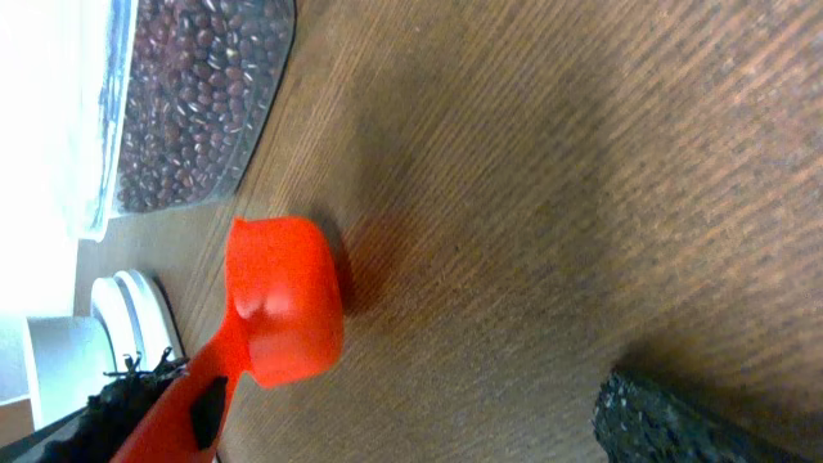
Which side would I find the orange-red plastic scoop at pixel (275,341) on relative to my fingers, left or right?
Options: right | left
left
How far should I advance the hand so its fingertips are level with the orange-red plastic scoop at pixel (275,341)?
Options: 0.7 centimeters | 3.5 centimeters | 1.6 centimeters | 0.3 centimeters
3.5 centimeters
